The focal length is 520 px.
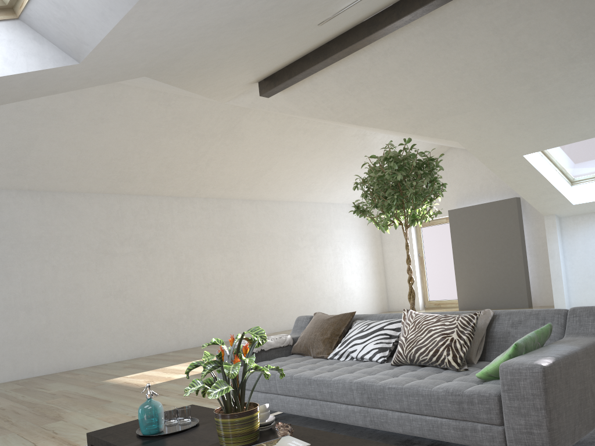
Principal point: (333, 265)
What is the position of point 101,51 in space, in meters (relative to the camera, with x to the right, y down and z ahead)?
(-1.42, -1.32, 3.17)

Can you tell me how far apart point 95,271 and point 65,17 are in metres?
6.08

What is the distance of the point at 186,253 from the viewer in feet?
31.0

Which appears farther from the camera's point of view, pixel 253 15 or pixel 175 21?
pixel 253 15

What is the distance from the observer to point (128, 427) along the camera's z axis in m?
2.66

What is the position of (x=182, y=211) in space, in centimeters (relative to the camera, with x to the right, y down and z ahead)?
(-276, -99, 948)

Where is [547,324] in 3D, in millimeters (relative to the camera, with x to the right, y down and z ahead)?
(1079, 298, 2595)

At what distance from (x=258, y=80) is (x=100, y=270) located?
411cm

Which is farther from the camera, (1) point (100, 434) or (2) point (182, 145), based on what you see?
(2) point (182, 145)

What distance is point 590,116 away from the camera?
6.42m

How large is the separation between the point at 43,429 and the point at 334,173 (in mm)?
7779

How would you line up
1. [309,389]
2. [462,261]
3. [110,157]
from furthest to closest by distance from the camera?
[462,261]
[110,157]
[309,389]

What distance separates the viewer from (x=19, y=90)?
3285mm

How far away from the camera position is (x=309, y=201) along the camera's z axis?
11.7 metres

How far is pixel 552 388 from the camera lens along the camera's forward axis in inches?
84.6

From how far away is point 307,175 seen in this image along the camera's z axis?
34.4ft

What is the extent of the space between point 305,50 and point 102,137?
332 centimetres

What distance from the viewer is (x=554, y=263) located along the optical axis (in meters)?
9.23

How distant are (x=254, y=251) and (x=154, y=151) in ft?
10.4

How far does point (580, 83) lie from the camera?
588cm

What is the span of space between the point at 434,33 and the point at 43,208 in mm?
6182

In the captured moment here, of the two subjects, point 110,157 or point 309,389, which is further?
point 110,157

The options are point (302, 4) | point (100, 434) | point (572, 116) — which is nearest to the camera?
point (100, 434)
